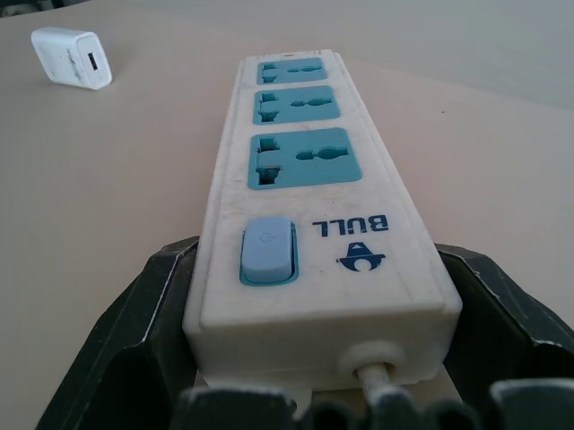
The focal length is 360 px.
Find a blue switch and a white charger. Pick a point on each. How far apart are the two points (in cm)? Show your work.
Blue switch: pixel (267, 264), depth ≈ 7.0 cm
White charger: pixel (70, 54), depth ≈ 24.3 cm
Offset in the image plane ≈ 18.9 cm
Depth offset = 24.3 − 7.0 = 17.3 cm
Total distance = √(offset in the image plane² + depth offset²) = √(18.9² + 17.3²) = 25.6 cm
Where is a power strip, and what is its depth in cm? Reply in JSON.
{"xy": [321, 282], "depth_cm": 7.0}
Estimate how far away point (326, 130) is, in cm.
11.5
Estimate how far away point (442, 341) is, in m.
0.07
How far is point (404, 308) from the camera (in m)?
0.07
